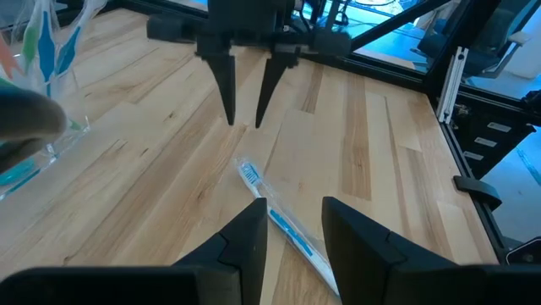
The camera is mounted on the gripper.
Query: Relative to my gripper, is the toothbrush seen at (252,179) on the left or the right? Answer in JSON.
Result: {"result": "left"}
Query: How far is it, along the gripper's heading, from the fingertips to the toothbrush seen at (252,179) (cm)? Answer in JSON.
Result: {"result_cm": 18.4}
